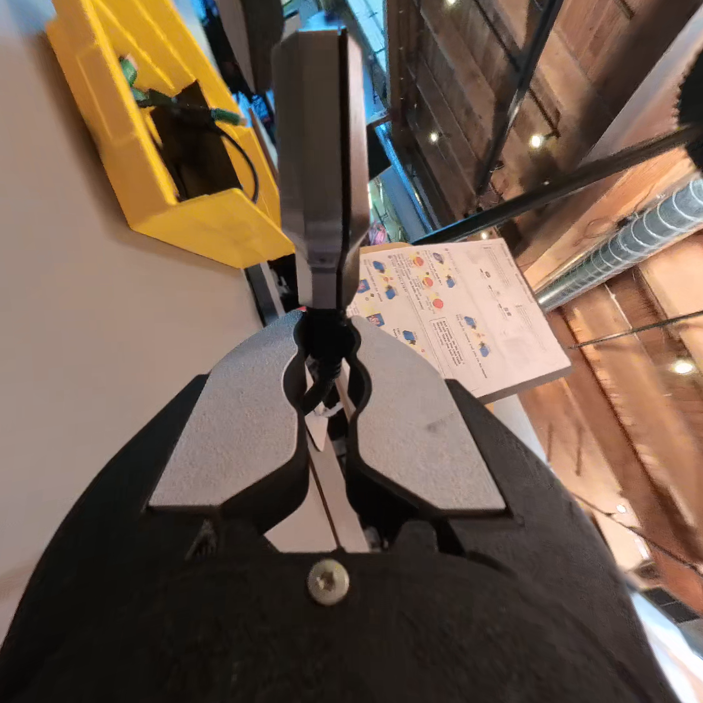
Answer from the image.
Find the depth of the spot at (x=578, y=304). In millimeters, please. 4221 mm
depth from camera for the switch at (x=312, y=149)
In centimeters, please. 8.1 cm
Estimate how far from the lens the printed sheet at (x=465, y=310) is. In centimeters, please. 61.5 cm
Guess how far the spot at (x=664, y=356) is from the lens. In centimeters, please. 380.9 cm
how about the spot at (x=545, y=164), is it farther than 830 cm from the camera No
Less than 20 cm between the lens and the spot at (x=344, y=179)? Yes
